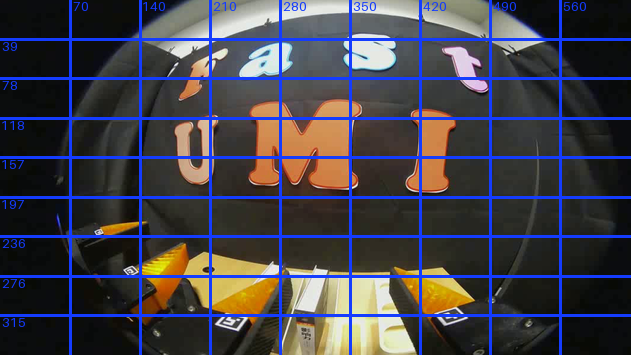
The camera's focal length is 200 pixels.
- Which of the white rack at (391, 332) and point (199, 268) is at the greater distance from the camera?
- Point (199, 268)
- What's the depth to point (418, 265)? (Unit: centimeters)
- Approx. 56.7 cm
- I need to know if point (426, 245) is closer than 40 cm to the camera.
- No
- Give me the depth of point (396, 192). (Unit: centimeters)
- Approx. 53.1 cm
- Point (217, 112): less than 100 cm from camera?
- Yes
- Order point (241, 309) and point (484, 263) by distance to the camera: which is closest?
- Point (241, 309)
